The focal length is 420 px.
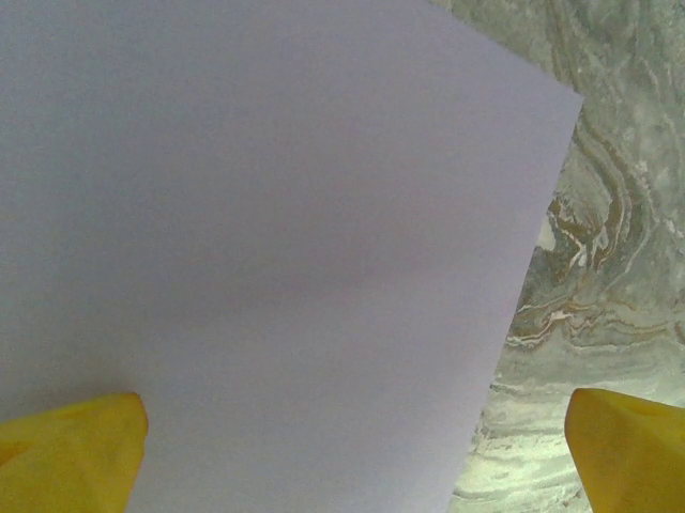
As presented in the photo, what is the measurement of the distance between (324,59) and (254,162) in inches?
1.20

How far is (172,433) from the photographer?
0.345ft

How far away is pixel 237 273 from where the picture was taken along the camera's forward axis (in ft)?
0.337

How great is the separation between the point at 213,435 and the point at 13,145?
80mm

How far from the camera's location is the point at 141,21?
85mm

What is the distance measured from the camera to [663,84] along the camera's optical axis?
0.151m

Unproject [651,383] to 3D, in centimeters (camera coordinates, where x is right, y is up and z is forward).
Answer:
(13.7, -5.7, 18.8)

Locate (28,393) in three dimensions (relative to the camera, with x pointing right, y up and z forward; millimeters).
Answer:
(-70, -30, 91)

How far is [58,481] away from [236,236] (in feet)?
0.187

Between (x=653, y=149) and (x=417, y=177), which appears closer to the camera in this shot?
(x=417, y=177)

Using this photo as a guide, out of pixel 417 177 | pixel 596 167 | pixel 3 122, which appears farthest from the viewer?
pixel 596 167

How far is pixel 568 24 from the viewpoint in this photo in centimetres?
12.9

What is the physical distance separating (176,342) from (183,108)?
0.054 meters

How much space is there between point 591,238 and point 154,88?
14.8 cm

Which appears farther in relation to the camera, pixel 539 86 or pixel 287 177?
pixel 539 86

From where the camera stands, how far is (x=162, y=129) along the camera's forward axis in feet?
0.296

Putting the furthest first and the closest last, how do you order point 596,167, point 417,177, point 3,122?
point 596,167 → point 417,177 → point 3,122

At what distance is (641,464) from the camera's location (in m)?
0.071

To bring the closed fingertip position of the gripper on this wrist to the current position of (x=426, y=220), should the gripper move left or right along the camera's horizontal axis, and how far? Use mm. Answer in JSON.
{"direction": "right", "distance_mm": 21}

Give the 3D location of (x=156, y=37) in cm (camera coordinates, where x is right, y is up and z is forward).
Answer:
(-4.0, 4.6, 8.7)

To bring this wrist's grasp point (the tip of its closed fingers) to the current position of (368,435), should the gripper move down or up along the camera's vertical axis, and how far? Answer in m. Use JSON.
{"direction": "down", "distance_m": 0.020}

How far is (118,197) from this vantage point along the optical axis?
8.9cm

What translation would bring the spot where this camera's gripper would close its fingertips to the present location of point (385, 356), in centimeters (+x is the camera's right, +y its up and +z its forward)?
(1.0, 0.5, 3.3)

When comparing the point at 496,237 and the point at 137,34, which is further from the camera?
the point at 496,237

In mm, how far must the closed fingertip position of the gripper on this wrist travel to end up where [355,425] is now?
38

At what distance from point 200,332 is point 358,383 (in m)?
0.048

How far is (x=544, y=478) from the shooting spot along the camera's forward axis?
6.72 inches
